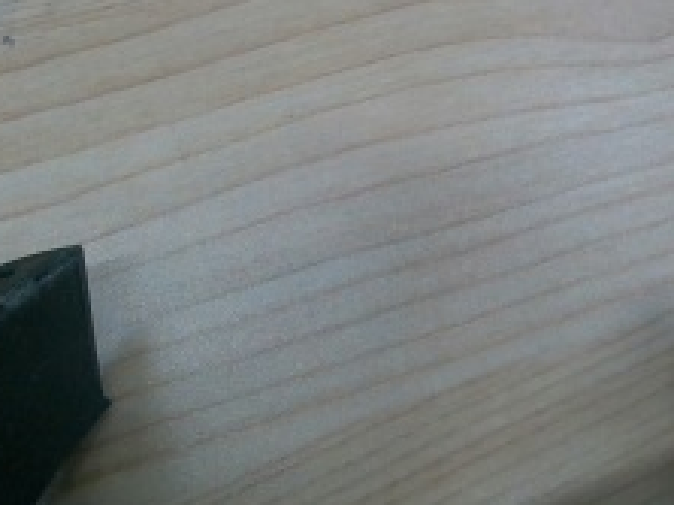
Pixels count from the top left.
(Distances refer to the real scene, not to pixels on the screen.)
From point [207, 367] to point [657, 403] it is 2.7 inches.
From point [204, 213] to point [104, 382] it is 1.3 inches.
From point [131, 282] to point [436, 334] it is 2.0 inches.
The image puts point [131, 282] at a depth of 4.2 inches.
